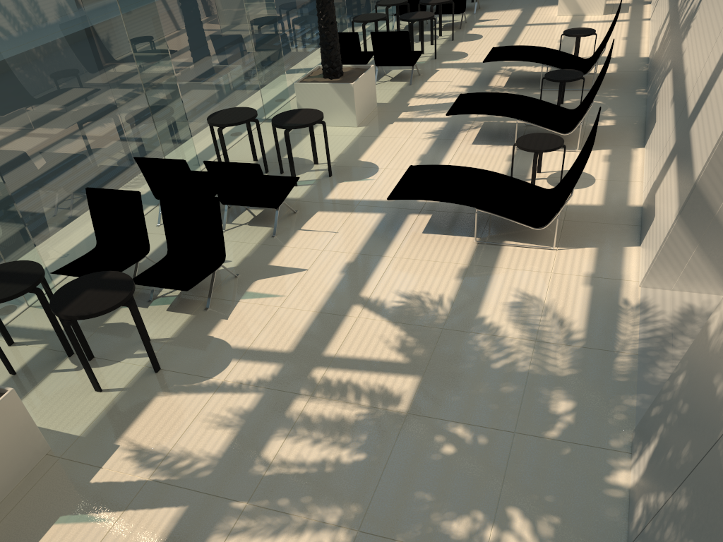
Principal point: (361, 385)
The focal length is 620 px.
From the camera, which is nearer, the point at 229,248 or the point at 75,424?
the point at 75,424

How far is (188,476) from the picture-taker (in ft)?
14.7

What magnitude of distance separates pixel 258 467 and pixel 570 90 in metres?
8.90

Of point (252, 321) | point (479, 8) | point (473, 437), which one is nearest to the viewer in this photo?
point (473, 437)

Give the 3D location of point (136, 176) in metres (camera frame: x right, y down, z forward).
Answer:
(-2.81, -2.61, 7.70)

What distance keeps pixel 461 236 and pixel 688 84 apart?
294 cm

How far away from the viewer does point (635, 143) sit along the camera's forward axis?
27.2 feet

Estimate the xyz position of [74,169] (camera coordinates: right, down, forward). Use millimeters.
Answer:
(-3155, -2381, 6766)

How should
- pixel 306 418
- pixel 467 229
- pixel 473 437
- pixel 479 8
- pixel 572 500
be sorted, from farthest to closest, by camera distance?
pixel 479 8 → pixel 467 229 → pixel 306 418 → pixel 473 437 → pixel 572 500

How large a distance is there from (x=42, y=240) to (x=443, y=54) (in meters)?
9.39

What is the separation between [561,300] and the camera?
5724 mm

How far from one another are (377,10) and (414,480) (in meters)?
13.3

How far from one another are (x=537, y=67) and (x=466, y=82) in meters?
1.44

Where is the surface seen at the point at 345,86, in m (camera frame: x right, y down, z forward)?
(-0.24, -4.55, 9.37)

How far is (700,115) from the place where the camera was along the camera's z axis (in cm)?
565

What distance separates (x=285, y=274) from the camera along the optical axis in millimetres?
6533

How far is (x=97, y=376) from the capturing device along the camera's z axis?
549 centimetres

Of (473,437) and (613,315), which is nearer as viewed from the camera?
(473,437)

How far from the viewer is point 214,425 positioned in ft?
16.0

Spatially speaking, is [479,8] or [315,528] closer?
[315,528]

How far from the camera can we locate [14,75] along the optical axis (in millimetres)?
5912

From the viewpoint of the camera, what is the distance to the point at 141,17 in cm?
700

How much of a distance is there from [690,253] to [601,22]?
1063cm
